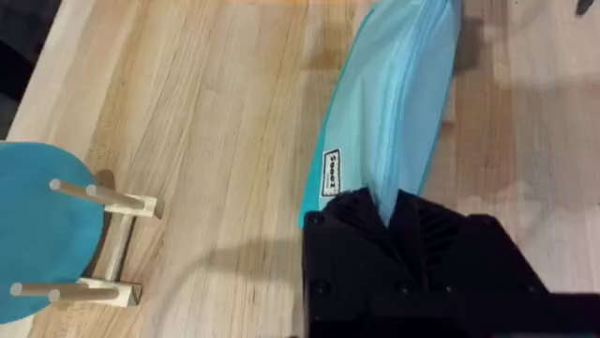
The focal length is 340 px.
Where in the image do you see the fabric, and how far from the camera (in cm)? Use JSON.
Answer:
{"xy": [389, 113], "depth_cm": 17.9}

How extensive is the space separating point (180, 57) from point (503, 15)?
0.30 metres

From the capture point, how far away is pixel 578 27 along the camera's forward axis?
298mm

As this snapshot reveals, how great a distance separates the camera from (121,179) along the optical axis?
0.979 feet

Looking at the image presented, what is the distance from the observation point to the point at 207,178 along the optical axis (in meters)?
0.29

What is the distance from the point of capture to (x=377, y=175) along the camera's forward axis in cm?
17.3

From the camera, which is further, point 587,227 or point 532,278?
point 587,227

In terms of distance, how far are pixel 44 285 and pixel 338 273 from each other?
8.17 inches

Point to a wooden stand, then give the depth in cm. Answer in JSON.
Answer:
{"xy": [120, 246], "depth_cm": 27.5}

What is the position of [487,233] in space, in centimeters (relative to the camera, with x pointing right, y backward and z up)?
(7.2, -12.9, -2.3)

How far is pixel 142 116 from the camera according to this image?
315mm

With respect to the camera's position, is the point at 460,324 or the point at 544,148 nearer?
the point at 460,324

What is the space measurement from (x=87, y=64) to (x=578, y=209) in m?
0.45

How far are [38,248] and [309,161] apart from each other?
0.20m

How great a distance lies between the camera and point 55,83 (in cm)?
33.7

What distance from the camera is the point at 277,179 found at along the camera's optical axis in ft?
0.93

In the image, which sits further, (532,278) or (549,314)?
(532,278)

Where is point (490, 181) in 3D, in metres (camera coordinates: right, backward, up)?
(0.151, -0.266, -0.007)

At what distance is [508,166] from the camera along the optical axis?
0.879 feet
